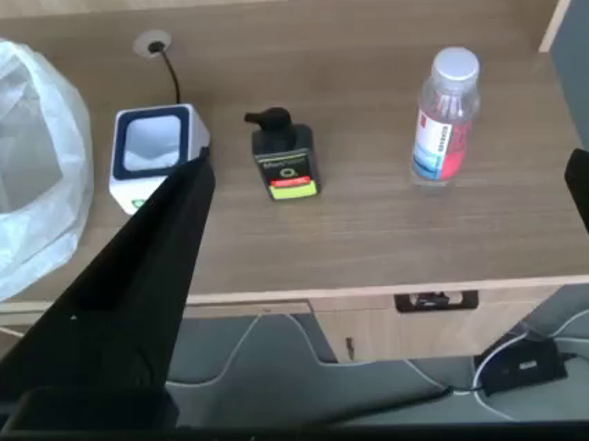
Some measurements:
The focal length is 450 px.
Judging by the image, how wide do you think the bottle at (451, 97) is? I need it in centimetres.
The bottle at (451, 97): about 5.4 cm.

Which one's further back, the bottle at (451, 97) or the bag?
The bag, I'd say.

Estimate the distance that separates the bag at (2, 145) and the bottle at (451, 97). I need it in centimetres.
Roughly 57.1 cm in a straight line.

